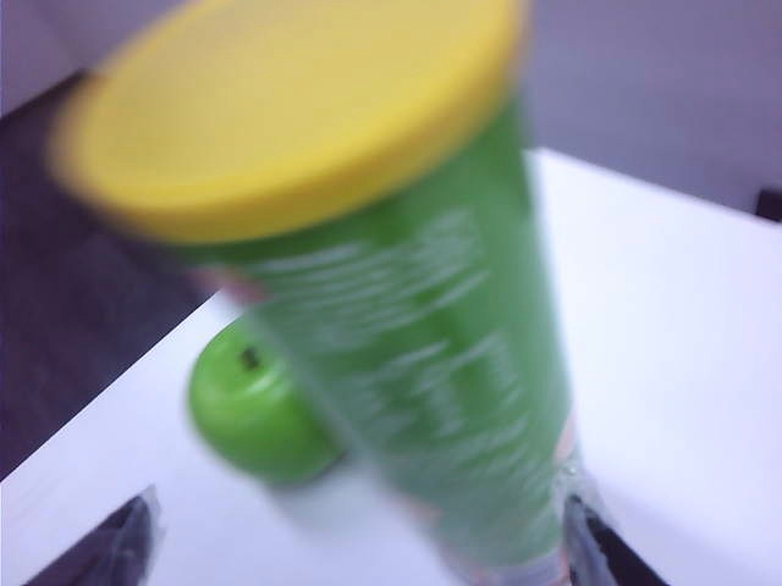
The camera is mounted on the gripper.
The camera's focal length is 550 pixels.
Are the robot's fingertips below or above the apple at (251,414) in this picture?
Below.

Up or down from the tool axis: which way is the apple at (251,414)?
Down.

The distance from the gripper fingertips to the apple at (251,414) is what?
Approx. 144 mm.

